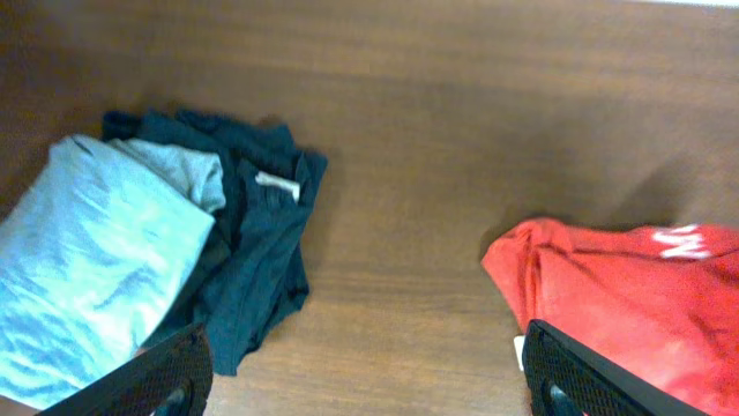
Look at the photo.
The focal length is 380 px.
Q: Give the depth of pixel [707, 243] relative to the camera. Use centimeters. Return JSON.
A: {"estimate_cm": 39.0}
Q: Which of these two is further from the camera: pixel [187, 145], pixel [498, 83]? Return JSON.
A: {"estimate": "pixel [498, 83]"}
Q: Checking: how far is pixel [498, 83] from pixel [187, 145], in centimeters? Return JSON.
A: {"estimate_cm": 36.7}
